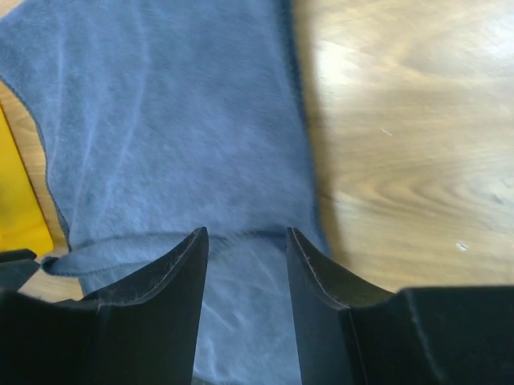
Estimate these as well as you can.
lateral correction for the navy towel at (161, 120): 6.9 cm to the left
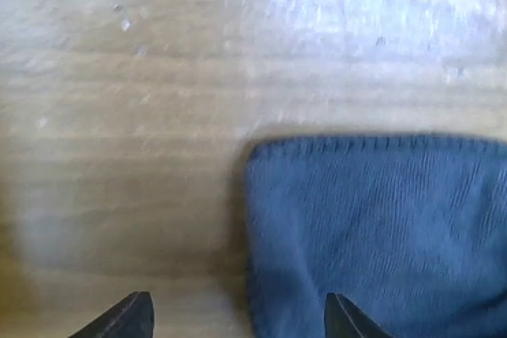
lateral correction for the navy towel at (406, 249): 5.6 cm to the right
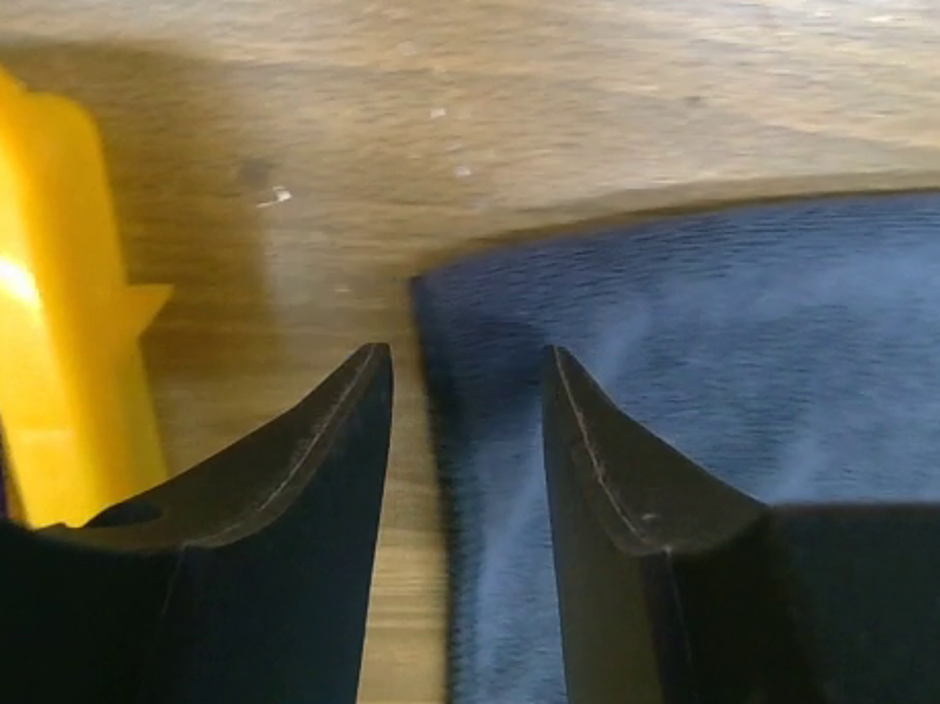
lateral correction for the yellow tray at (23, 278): 5.1 cm to the left
